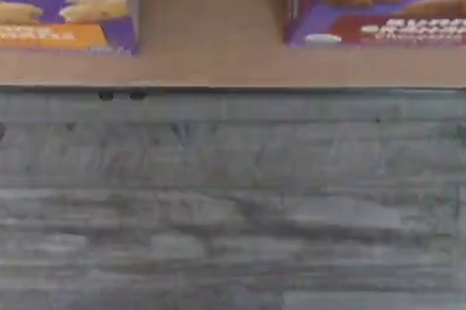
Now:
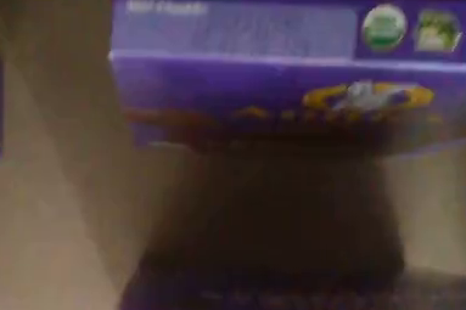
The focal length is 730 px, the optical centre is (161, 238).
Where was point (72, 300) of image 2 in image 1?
[230, 5]
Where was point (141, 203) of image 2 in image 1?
out of view
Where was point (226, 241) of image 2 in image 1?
out of view
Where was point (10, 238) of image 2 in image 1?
out of view
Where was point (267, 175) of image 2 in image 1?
out of view
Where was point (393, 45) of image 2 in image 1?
out of view
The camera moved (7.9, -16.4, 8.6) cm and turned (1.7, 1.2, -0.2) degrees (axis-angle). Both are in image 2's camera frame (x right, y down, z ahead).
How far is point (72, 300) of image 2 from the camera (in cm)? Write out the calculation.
Match in image 1: (230, 5)
Lens distortion: small
Corrected for the turn = (230, 5) rotated by (-1.7, -1.2, 0.2) degrees = (215, 29)
Shift in y = 29 - 300 = -271 px
Pixels from centre = 29 - 238 = -209 px
Depth = (focal length · move down - pixels from centre · move ahead) / shift = (730 · (-16.4) - (-209) · 8.6) / (-271) = (-11972 - (-1797.4)) / (-271) = -10174.6 / (-271) = 37.5 cm
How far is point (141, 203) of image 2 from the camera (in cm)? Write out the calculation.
Match in image 1: out of view, so can't triangulate
Depth by eye ≈ 37.6 cm
